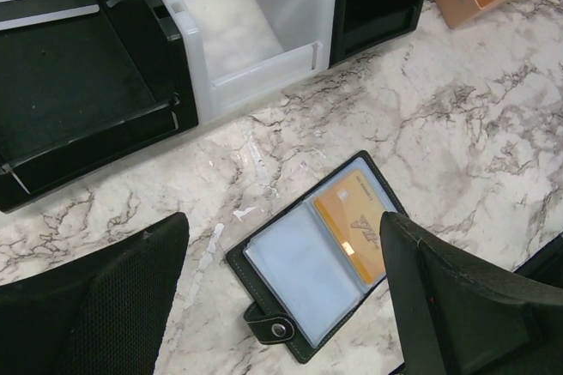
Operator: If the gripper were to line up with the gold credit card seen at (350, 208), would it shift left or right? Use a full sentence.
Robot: In the photo, the gold credit card seen at (350, 208) is found to the right of the gripper.
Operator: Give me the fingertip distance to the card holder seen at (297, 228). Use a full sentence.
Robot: Right now, the card holder seen at (297, 228) is 14.3 centimetres from the gripper tips.
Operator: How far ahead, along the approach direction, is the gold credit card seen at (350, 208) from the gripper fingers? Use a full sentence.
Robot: The along-axis distance from the fingertips to the gold credit card seen at (350, 208) works out to 9.9 centimetres.
